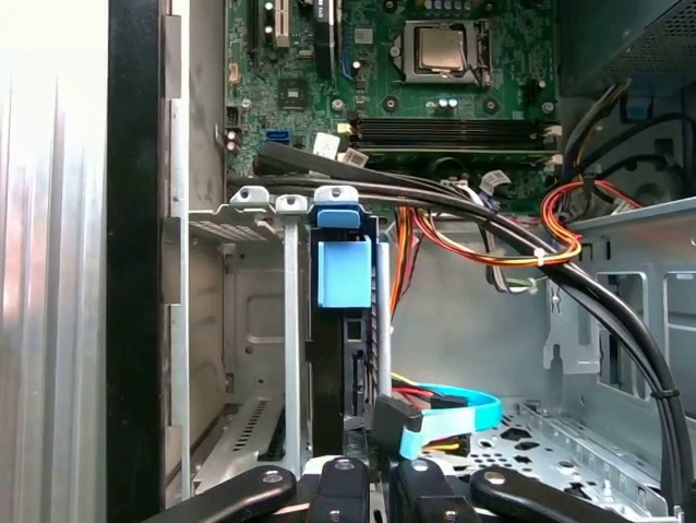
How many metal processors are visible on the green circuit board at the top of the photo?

One processor.

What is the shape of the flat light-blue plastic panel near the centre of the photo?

The light-blue plastic panel is rectangular.

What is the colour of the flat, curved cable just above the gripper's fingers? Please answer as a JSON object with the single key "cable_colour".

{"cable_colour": "light blue"}

What's farther from the viewpoint: the disk at (343, 272) or the surface at (479, 449)?

the surface at (479, 449)

